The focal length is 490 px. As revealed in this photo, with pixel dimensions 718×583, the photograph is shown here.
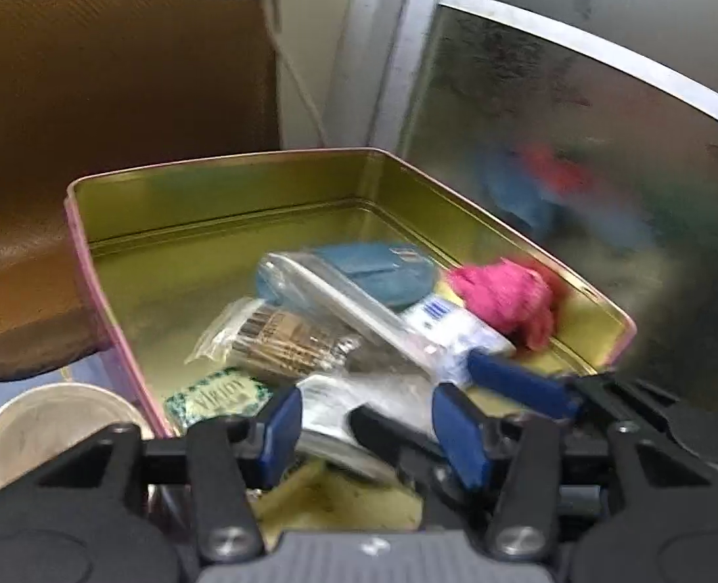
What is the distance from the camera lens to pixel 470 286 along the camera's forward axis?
0.356 m

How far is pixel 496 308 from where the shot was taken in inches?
12.77

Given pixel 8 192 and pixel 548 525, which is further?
pixel 8 192

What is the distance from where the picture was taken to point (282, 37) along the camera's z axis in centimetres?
45.2

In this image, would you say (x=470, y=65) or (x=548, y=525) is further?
(x=470, y=65)

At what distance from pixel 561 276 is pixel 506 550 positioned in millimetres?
307

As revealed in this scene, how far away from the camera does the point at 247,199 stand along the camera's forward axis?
1.249 ft

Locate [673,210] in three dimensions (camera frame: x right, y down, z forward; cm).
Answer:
(27.8, -7.1, 36.6)

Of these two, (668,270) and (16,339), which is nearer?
(16,339)

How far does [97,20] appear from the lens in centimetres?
29.2

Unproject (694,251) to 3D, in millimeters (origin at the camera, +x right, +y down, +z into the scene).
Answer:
(300, -35, 363)

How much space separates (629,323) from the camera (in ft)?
0.957

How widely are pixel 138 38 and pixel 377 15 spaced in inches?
10.49

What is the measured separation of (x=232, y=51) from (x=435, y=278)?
268 millimetres

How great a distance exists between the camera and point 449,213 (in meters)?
0.395

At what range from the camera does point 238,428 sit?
0.104 meters

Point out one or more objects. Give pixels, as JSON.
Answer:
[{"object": "pink tin", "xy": [113, 289]}]

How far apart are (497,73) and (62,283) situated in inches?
17.18
